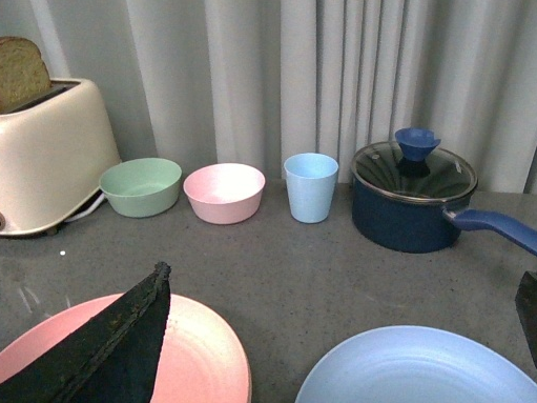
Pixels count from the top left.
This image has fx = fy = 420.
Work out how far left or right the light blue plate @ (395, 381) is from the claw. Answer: right by 7.2 centimetres
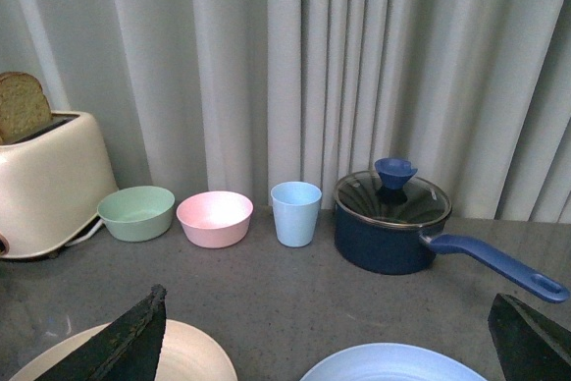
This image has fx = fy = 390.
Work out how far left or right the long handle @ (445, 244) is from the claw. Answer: right by 18.5 centimetres
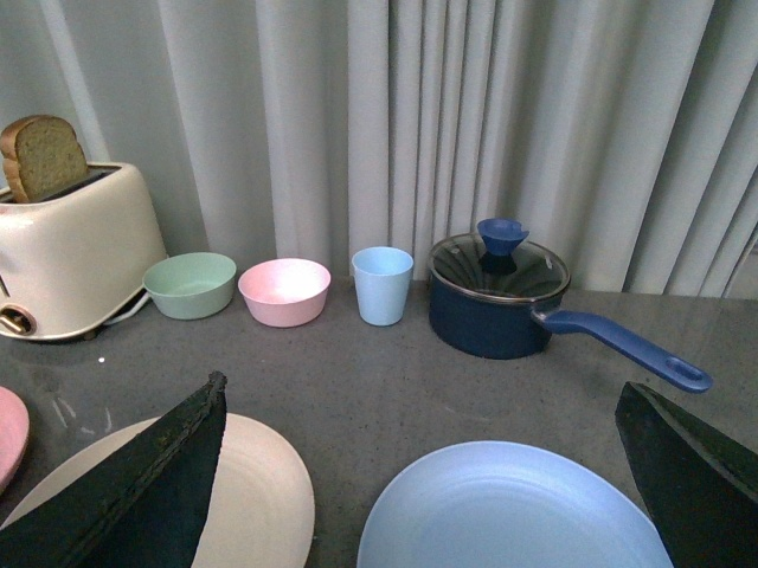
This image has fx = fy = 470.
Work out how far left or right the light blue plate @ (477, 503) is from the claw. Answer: right by 7.1 centimetres
